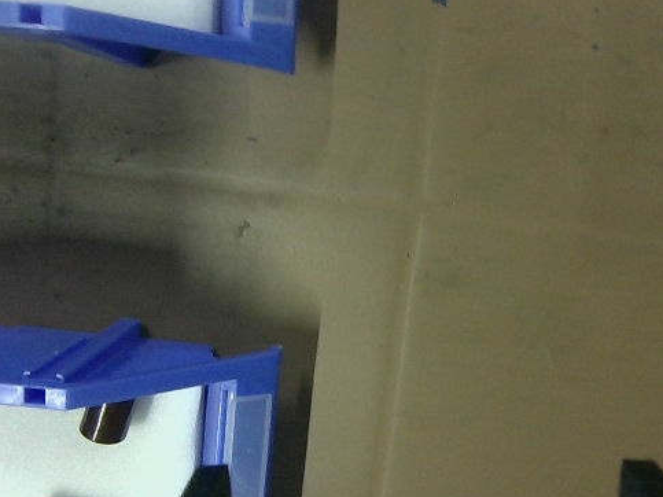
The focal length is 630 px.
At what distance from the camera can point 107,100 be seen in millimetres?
437

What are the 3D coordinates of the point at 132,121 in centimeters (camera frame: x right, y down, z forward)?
(-13.4, -8.6, 43.9)

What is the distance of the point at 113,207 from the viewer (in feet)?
1.47

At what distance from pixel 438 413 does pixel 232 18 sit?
11.90 inches

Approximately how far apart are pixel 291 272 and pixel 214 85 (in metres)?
0.14

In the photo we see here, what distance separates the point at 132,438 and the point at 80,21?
275 millimetres

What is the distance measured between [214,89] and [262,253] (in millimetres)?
115

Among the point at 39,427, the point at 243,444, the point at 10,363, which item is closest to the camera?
the point at 10,363

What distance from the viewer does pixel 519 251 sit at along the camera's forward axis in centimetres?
44.0

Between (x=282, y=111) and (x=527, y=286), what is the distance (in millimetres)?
210

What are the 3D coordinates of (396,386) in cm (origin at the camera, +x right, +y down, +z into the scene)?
(4.7, 10.0, 45.9)

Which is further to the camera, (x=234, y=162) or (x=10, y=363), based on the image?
(x=234, y=162)

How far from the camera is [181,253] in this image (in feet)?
1.48

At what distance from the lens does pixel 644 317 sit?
443 mm

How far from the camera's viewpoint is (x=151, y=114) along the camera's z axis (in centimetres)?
43.8

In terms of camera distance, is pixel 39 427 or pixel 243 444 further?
pixel 39 427

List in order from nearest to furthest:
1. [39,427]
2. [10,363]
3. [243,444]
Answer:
[10,363], [243,444], [39,427]

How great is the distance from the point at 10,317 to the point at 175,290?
11.8cm

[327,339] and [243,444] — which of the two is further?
[327,339]

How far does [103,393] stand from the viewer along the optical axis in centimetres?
33.7

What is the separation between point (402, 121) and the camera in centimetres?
43.0

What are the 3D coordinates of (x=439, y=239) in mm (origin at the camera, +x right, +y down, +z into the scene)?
(76, -6, 441)

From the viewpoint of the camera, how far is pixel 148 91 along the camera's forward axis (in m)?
0.43
